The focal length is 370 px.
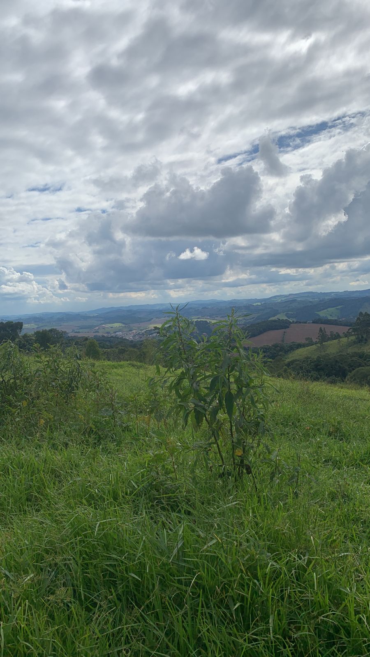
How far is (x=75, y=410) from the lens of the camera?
559 cm

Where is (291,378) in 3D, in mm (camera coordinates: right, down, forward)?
(3972, 1875, 13922)

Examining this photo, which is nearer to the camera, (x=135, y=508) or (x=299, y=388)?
(x=135, y=508)

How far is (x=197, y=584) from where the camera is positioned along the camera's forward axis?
2.37 m

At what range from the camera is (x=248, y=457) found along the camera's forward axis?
3578 millimetres

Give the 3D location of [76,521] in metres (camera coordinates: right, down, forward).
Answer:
(-0.86, 1.52, 2.94)

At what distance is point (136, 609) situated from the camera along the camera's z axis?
222 centimetres

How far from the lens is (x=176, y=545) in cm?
250

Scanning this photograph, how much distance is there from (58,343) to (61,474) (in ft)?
11.6

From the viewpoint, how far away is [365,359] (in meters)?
39.1

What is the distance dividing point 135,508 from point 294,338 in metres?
60.2

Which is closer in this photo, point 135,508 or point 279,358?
point 135,508

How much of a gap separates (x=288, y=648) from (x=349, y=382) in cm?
2270

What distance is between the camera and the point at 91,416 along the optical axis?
545 centimetres

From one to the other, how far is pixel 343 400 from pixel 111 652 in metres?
9.40

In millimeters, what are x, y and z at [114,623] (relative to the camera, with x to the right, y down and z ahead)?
(-418, 1751, 2217)

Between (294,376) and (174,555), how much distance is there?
46.3 feet

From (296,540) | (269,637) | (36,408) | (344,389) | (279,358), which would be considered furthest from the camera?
(279,358)

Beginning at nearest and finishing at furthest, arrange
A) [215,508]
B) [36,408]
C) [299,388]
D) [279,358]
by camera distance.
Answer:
[215,508] < [36,408] < [299,388] < [279,358]

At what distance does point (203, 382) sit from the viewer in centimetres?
340

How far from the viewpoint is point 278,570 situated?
2377 millimetres

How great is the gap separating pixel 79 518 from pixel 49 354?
162 inches

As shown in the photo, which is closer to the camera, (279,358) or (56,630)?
(56,630)
